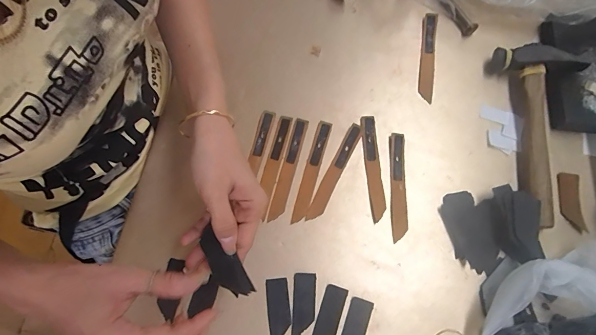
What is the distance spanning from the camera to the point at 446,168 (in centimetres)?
39.2

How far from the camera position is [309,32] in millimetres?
449

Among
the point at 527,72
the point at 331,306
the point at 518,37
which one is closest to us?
the point at 331,306

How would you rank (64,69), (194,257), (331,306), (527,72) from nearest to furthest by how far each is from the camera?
(64,69), (194,257), (331,306), (527,72)

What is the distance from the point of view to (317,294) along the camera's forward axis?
34.5 cm

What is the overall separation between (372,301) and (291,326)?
8.7 centimetres

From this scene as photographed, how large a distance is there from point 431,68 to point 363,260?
9.94 inches

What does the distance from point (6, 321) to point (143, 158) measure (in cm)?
102.8

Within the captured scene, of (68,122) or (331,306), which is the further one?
(331,306)

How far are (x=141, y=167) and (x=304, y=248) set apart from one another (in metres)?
0.213

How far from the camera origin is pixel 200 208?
1.222 ft

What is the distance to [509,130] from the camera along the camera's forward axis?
16.01 inches

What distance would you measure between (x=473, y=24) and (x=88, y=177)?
491 mm

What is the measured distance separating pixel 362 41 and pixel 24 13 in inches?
13.91

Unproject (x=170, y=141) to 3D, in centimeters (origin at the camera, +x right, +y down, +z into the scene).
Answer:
(-15.0, -3.0, 39.2)

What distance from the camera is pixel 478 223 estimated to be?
0.368 m

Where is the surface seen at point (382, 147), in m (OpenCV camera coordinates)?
(0.097, -0.022, 0.397)

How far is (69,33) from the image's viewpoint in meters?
0.224

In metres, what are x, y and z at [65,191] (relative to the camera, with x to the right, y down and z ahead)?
(-0.247, 0.026, 0.350)

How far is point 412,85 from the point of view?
1.390 feet

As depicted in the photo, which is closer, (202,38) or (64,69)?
(64,69)

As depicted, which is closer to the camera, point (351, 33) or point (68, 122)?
point (68, 122)

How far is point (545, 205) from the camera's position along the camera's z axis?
14.22 inches
